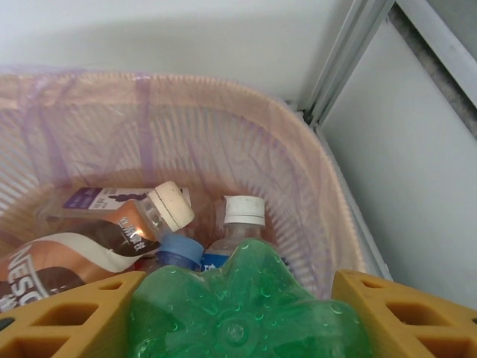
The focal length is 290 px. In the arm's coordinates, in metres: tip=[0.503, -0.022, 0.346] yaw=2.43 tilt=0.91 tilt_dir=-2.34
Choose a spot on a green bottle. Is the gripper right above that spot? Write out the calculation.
Green bottle: pixel (238, 313)
Where the gripper would land: (241, 285)
Error right in the image ≈ -0.003 m
Error up in the image ≈ -0.009 m
Image right, in the arm's axes = (cos(yaw), sin(yaw)) = (cos(2.43), sin(2.43)) = (-0.757, 0.653)
Image up, in the arm's axes = (-sin(yaw), cos(yaw)) = (-0.653, -0.757)
Move = error right × image right + error up × image up = -0.003 × (-0.757, 0.653) + (-0.009) × (-0.653, -0.757) = (0.008, 0.005) m
Target = tip + move = (0.503, -0.022) + (0.008, 0.005) = (0.511, -0.017) m
Distance to move = √(0.008² + 0.005²) = 0.009 m
Lined up (within 0.02 m)? 0.009 < 0.02, so yes
